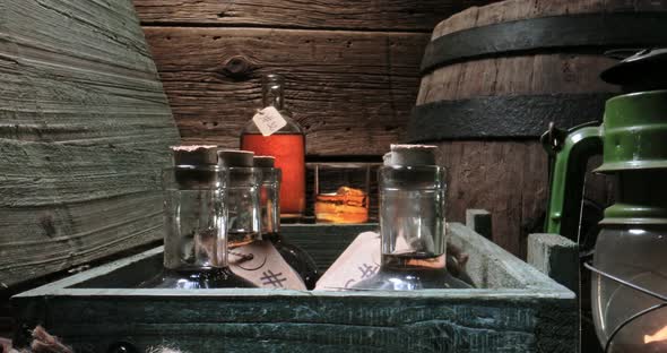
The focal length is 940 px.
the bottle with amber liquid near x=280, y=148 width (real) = 0.10 m
